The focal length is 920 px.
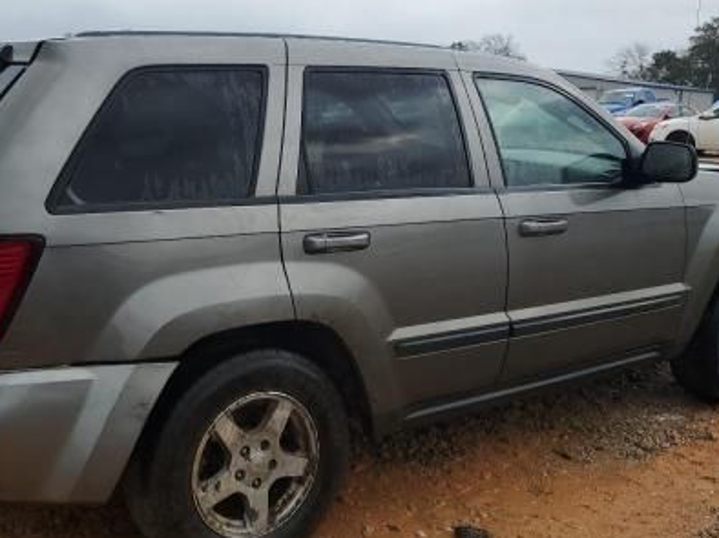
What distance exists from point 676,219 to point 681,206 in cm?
8

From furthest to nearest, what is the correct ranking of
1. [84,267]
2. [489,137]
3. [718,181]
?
1. [718,181]
2. [489,137]
3. [84,267]

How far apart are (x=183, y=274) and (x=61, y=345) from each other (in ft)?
1.37

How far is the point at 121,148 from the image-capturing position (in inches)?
109

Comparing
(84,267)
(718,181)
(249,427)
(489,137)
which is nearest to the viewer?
(84,267)

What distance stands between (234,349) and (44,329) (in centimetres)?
65

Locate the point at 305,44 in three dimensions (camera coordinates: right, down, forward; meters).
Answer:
(-0.19, -0.80, 3.29)

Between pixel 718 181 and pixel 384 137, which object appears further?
pixel 718 181

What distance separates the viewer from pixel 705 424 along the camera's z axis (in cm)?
460

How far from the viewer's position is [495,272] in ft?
11.7

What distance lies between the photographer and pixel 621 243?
13.3ft

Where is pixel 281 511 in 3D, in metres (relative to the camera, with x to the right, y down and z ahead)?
(-0.27, 0.83, 3.11)

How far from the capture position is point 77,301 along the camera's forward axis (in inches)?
101

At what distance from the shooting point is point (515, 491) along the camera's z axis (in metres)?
3.80

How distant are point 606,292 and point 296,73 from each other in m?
1.71

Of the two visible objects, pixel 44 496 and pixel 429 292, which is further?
pixel 429 292

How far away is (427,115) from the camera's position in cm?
356

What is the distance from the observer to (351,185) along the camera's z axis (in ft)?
10.7

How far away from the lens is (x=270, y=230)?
116 inches

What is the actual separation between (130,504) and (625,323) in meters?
2.34

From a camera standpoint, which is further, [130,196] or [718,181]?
[718,181]

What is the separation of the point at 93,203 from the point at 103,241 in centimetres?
13

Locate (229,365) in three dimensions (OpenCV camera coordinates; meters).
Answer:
(-0.41, 0.31, 2.88)
